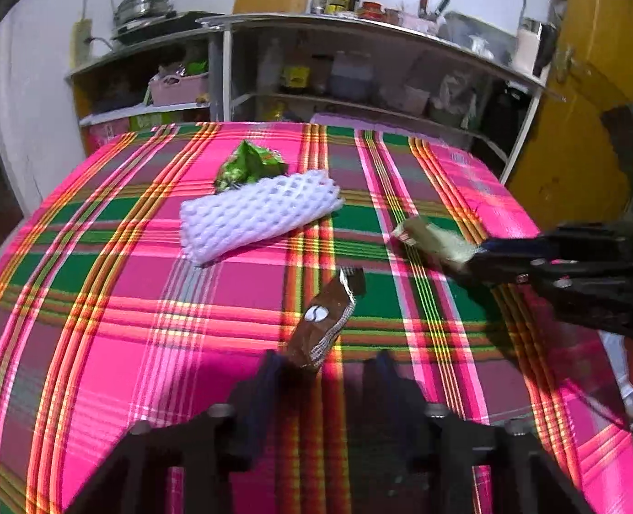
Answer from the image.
Query: Is the plaid tablecloth at <104, 329> farther from the camera than the crumpled green wrapper at <248, 165>, or is it the other way around? Use a full sentence.
Result: Depth comparison of the plaid tablecloth at <104, 329> and the crumpled green wrapper at <248, 165>: the farther is the crumpled green wrapper.
Query: I'd like the distance from the camera to point <162, 133>. Use millimetres. Use a full sentence.
Result: In this image, the depth of point <162, 133> is roughly 334 millimetres.
Query: I want to know how far the brown snack wrapper at <326, 323> is from the camera. Use millimetres. Use a full sentence.
Result: The brown snack wrapper at <326, 323> has a depth from the camera of 123 millimetres.
Query: What's the camera depth reading for point <401, 104>, in millimetres? Tell me briefly.
Result: The z-distance from the camera to point <401, 104> is 979 millimetres.
Query: the depth at point <357, 312>, in millimetres? Tell me briefly.
Result: In camera coordinates, point <357, 312> has a depth of 151 millimetres.
